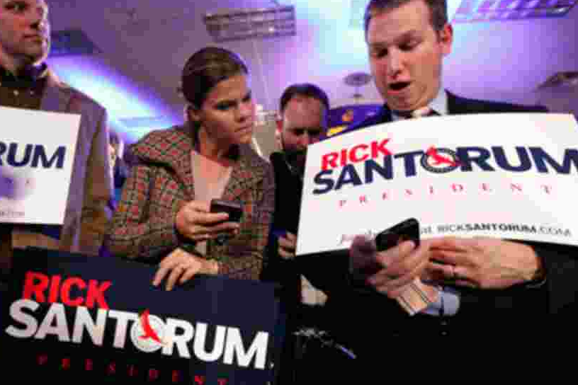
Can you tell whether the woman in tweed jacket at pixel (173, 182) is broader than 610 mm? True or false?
false

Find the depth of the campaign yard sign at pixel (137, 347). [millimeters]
984 mm

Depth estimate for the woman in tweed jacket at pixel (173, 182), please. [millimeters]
1226 mm

